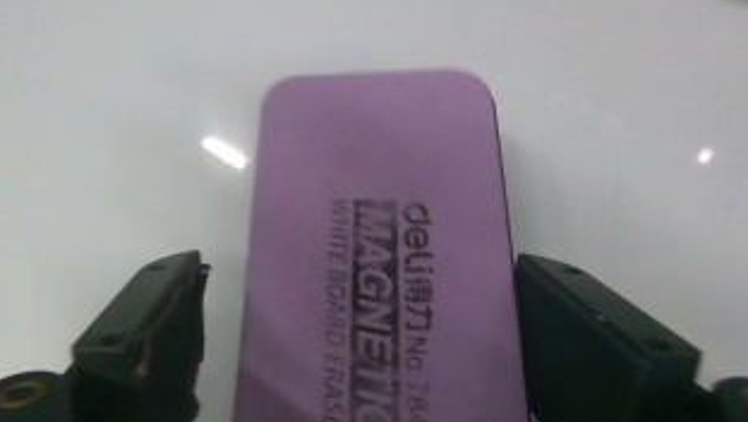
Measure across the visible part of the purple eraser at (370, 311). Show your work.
Physical size ~ 4.2 cm
Edge pixels: (245, 311), (514, 311)
Size in pixels = 514 - 245 = 269 px
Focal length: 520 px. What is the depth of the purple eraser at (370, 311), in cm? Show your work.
Depth = focal length * physical size / size in pixels = 520 * 4.2 / 269 = 8.1 cm
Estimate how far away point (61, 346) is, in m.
0.131
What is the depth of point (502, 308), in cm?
8.0
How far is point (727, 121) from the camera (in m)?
0.135
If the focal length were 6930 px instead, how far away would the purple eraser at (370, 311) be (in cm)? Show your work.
Depth = focal length * physical size / size in pixels = 6930 * 4.2 / 269 = 108.2 cm
